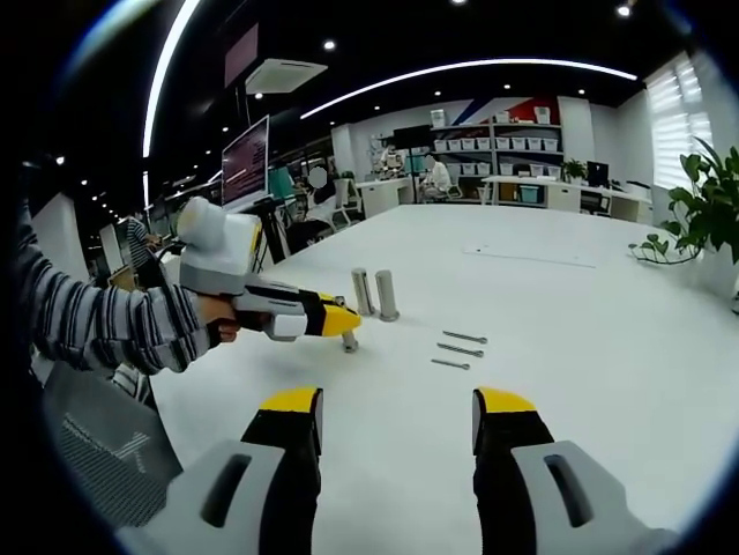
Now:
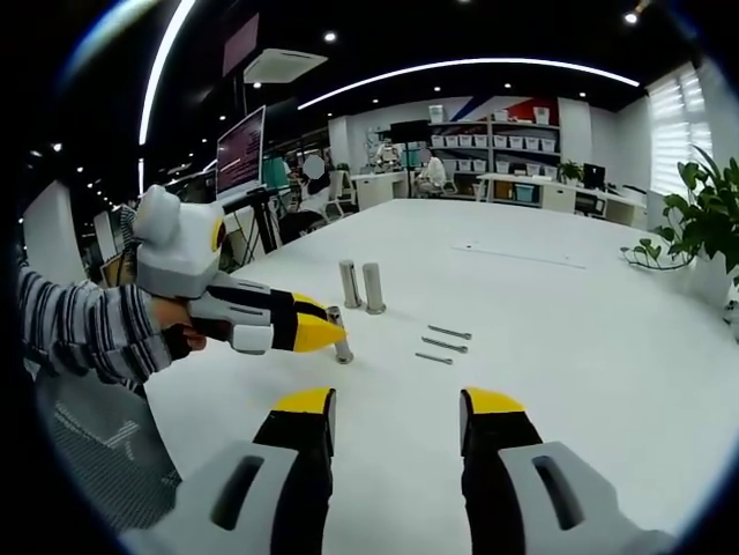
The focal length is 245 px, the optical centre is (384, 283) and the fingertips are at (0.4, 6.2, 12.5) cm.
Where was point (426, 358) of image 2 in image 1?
[442, 364]
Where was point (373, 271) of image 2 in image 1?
[385, 278]
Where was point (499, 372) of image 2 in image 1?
[514, 374]
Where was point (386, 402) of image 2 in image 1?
[401, 407]
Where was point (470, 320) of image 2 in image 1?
[484, 324]
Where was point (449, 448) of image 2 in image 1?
[461, 447]
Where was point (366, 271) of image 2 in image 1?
[379, 278]
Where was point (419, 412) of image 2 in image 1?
[435, 416]
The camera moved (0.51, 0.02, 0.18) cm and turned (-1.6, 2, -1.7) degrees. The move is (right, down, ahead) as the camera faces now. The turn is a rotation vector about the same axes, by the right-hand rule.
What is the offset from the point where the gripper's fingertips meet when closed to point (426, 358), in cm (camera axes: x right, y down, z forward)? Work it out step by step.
In image 1: (442, 364)
Lens distortion: small
Without the rotation = (442, 364) rotated by (1.6, -2, 1.7) degrees = (430, 357)
Parallax in x = 430 − 426 = 4 px, too small to triangulate
Estimated depth ≈ 23.8 cm
Right of the camera ≈ 4.2 cm
Down from the camera ≈ 7.7 cm
Offset = (right, down, depth) − fingertips = (4.2, 7.7, 23.8) − (0.4, 6.2, 12.5) = (3.8, 1.5, 11.3) cm
Between the fingers? no
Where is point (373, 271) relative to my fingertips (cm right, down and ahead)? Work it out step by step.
In image 1: (385, 278)
Lens distortion: small
Without the rotation = (385, 278) rotated by (1.6, -2, 1.7) degrees = (377, 271)
Parallax in x = 377 − 373 = 4 px, too small to triangulate
Estimated depth ≈ 29.4 cm
Right of the camera = (x − centre x) × depth / focal length = (373 − 384) × 29.4 / 245 = -1.3 cm
Down from the camera = (y − centre y) × depth / focal length = (271 − 283) × 29.4 / 245 = -1.4 cm
Offset = (right, down, depth) − fingertips = (-1.3, -1.4, 29.4) − (0.4, 6.2, 12.5) = (-1.7, -7.6, 16.9) cm
Between the fingers? no
